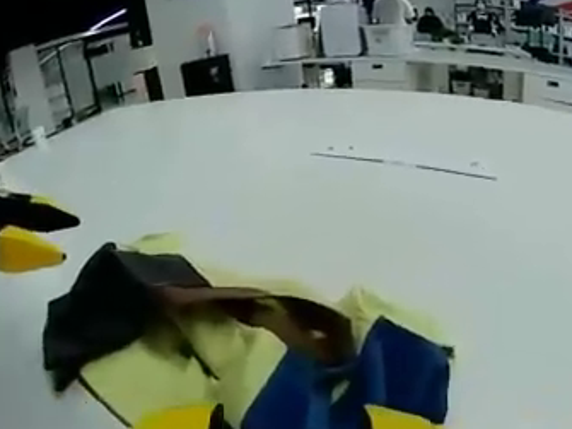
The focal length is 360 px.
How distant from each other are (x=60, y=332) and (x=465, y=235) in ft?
1.29

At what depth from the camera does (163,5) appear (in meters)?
2.62

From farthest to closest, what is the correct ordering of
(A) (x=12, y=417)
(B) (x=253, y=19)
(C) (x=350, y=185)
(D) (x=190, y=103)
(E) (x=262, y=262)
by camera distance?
(B) (x=253, y=19)
(D) (x=190, y=103)
(C) (x=350, y=185)
(E) (x=262, y=262)
(A) (x=12, y=417)

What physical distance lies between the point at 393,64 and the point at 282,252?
214.5 cm

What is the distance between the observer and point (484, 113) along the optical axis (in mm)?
733

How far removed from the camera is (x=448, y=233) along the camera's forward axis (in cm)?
34.1

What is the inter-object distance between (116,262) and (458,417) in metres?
0.28

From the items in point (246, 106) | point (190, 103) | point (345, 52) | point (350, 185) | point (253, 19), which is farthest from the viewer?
point (253, 19)

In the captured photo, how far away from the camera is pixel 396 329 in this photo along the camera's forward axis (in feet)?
0.68

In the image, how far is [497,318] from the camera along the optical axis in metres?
0.23

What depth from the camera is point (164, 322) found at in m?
0.27

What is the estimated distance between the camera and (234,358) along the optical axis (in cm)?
20.9

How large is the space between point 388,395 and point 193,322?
139 mm

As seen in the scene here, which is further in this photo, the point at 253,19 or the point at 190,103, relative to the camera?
the point at 253,19

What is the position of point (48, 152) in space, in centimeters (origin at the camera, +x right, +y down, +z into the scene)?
(-86.9, -24.2, 110.7)

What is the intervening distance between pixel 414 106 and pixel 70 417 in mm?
889

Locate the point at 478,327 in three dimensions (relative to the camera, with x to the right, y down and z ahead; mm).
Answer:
(142, 81, 228)

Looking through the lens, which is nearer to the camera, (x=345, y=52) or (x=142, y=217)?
(x=142, y=217)

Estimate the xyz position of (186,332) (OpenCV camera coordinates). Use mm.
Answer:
(-70, 82, 237)

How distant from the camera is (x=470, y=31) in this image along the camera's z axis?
14.278 feet

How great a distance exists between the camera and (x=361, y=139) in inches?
24.96

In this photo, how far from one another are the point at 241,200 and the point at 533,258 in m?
0.35

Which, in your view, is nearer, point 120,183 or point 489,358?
point 489,358
